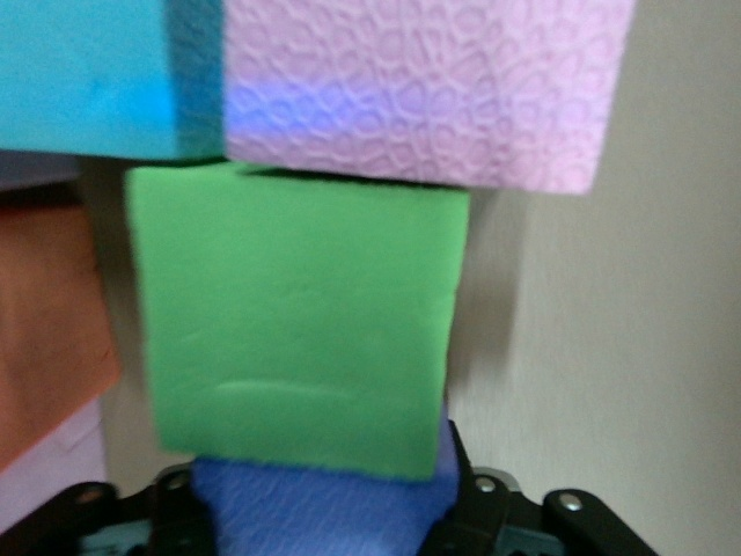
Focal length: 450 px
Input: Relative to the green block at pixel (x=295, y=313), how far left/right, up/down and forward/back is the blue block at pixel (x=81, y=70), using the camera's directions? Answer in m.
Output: Left: 0.034 metres, up: 0.040 metres and back: 0.008 metres.
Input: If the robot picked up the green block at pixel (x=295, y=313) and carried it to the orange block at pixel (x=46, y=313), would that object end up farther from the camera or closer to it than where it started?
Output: Farther.
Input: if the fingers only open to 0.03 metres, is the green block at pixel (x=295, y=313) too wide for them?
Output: Yes.
